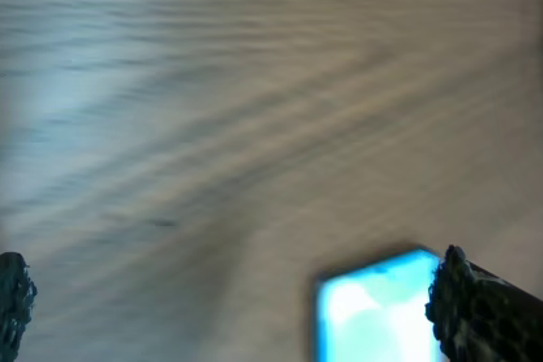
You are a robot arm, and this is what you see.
I need to move sideways to line up with the phone located at (373, 328), and the move is 2.3 inches to the right.
In the tool frame, the up-or-down offset from the tool line to the phone located at (373, 328) is 3.5 inches down.
The axial distance from the jaws to the phone located at (373, 328) is 2.2 inches.
